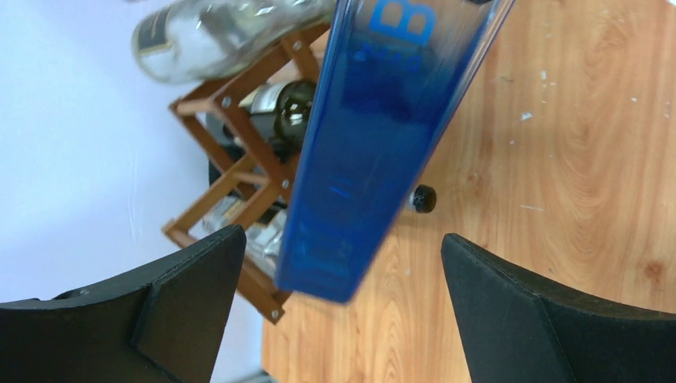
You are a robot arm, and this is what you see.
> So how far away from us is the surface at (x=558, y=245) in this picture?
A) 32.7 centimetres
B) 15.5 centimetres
A)
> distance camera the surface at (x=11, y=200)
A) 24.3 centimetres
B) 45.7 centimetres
B)
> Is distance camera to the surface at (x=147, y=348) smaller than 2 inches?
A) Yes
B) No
B)
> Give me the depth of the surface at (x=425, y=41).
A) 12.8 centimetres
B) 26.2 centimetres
A)
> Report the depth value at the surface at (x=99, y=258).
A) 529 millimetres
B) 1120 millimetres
A)
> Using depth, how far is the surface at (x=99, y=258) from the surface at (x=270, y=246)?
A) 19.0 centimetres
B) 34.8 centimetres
B)
